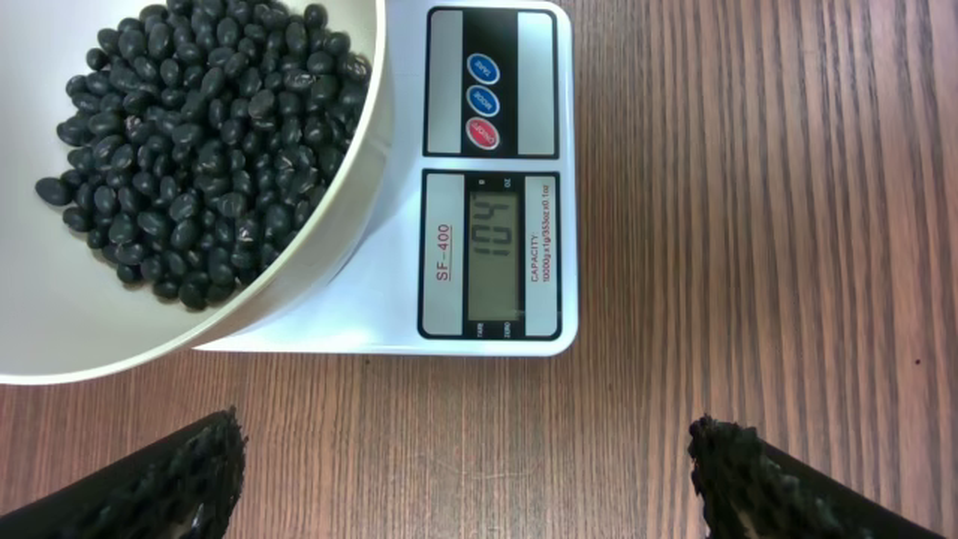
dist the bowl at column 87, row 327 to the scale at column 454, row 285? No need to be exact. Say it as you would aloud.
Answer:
five inches
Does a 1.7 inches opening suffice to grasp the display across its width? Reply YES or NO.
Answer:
YES
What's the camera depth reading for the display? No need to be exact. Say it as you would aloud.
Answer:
eight inches
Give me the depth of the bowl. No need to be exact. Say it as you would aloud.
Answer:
six inches
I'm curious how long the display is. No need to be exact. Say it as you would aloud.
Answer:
two inches
